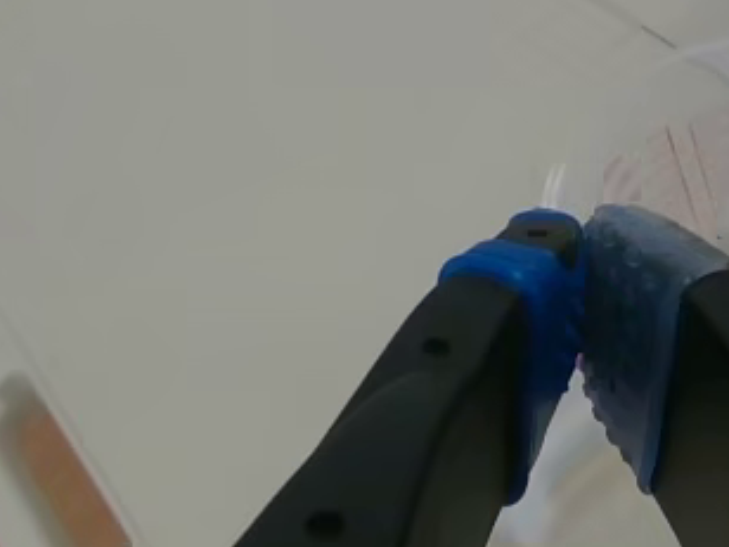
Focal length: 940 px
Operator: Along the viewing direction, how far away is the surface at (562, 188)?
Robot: It's 324 millimeters away.
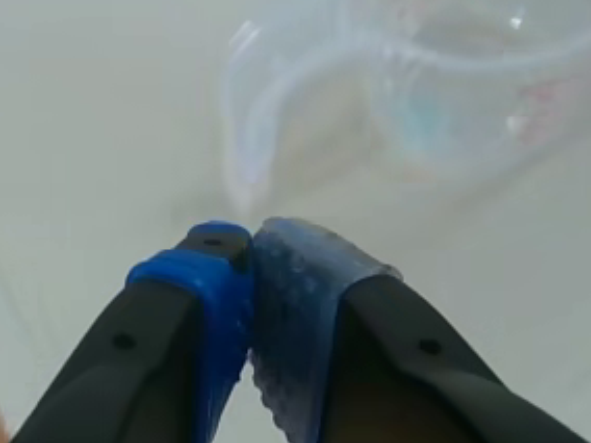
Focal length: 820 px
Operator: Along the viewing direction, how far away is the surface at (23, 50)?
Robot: It's 348 millimeters away.
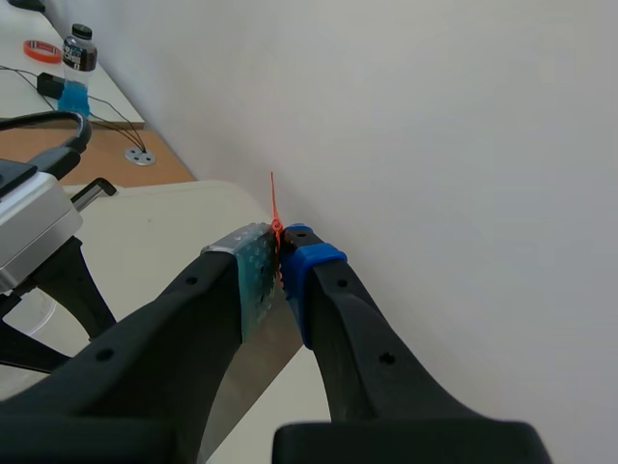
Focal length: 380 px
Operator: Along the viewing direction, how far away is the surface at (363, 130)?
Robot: It's 659 millimeters away.
